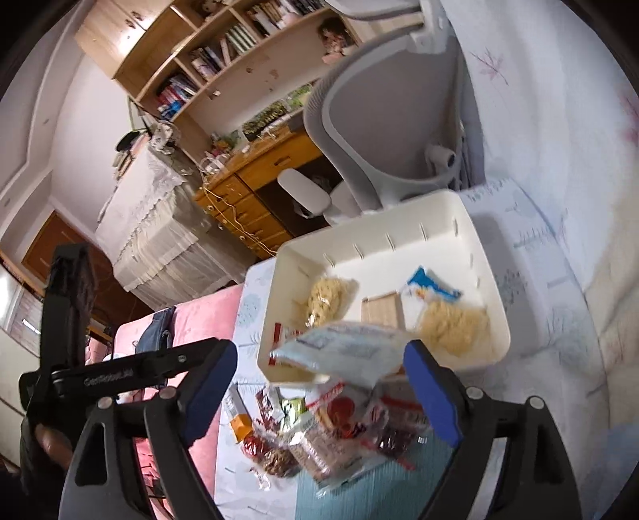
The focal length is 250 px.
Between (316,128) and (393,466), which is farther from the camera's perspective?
(316,128)

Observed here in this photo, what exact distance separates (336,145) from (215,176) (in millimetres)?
1050

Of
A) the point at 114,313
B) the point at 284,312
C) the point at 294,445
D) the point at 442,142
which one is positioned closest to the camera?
the point at 294,445

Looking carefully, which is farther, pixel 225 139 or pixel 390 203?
pixel 225 139

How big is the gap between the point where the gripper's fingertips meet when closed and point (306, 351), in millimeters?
159

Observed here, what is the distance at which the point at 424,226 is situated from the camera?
1.181 feet

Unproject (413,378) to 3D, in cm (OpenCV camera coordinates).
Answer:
(4.3, 4.8, 10.1)

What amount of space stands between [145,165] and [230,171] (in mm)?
654

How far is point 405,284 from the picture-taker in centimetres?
36.1

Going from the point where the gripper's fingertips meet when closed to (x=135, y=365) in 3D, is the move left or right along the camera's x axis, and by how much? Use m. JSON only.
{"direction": "left", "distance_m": 0.103}

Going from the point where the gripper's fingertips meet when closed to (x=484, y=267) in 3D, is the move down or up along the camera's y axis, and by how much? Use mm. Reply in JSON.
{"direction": "up", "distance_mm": 46}

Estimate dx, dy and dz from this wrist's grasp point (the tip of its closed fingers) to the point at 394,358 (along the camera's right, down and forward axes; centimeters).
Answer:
(7.7, 5.0, 11.1)

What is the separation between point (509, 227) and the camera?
0.305 meters

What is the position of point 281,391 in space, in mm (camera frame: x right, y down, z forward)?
(-65, 192, 373)

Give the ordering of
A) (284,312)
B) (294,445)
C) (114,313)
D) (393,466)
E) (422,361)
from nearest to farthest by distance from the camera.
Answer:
(422,361), (393,466), (294,445), (284,312), (114,313)

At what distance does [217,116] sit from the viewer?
4.112 feet

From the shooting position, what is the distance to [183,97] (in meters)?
0.996

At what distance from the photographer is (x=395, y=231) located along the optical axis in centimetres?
37.6

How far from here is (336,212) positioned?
0.591 meters

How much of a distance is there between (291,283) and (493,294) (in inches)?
12.49

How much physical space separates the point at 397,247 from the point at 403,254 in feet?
0.053

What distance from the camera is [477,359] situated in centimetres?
24.1

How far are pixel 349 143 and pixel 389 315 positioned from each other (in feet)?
0.953

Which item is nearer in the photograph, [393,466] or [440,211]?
[393,466]

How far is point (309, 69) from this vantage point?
1.017 meters

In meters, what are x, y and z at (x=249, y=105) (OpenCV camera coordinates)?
(-0.440, -1.062, 1.212)

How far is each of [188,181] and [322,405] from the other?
148.2 cm
